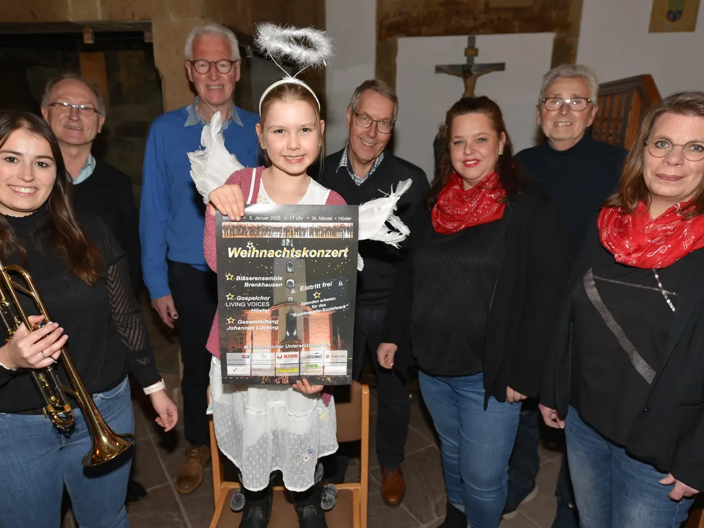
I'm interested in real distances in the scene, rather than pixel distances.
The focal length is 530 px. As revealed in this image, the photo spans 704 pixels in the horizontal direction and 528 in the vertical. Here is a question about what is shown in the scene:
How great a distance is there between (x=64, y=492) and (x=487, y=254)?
285 cm

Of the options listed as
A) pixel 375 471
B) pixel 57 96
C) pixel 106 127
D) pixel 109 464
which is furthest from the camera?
pixel 106 127

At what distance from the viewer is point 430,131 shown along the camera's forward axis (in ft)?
20.1

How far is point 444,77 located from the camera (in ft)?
19.7

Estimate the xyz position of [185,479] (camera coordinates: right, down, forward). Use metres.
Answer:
(-0.98, 1.27, 3.06)

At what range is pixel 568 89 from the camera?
262cm

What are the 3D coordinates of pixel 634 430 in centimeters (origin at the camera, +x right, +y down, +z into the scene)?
(88, 52, 165)

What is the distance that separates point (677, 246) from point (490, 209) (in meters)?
0.66

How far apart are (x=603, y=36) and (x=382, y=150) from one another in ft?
13.5

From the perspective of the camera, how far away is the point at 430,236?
7.23 feet

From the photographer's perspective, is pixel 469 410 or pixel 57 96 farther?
pixel 57 96

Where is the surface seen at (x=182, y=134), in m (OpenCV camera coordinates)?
(-0.89, -0.68, 2.73)

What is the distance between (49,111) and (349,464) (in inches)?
105

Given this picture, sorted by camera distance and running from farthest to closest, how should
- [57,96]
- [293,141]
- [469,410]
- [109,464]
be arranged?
[57,96], [469,410], [109,464], [293,141]

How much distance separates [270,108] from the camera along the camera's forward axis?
150 centimetres

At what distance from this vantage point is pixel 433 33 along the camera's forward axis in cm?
595

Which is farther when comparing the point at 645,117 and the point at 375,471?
the point at 375,471

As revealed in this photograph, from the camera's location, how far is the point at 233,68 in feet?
9.09

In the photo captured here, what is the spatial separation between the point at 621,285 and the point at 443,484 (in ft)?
6.52

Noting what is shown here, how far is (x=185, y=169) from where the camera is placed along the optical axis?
2.72 meters

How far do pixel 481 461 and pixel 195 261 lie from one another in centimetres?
170

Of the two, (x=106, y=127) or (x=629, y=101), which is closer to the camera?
(x=629, y=101)

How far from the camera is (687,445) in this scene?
1.57m
